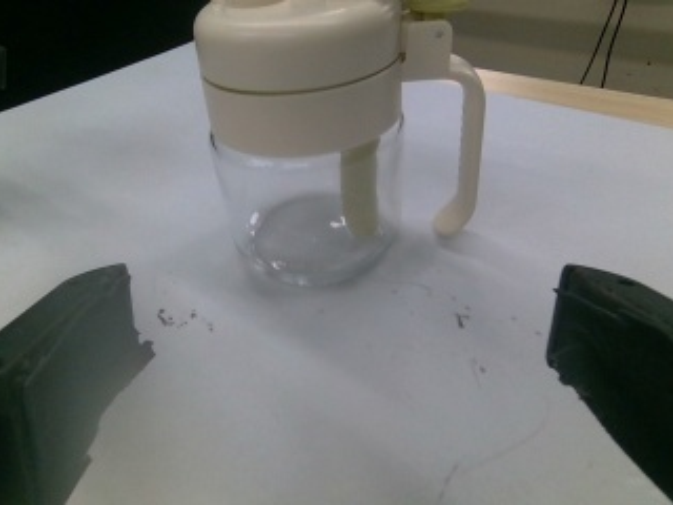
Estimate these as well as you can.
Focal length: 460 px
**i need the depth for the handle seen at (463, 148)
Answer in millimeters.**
202

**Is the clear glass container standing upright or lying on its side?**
Standing upright

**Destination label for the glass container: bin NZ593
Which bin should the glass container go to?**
Bin NZ593

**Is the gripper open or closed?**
The gripper is open.

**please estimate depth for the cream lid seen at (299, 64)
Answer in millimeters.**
145

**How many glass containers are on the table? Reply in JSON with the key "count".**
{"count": 1}

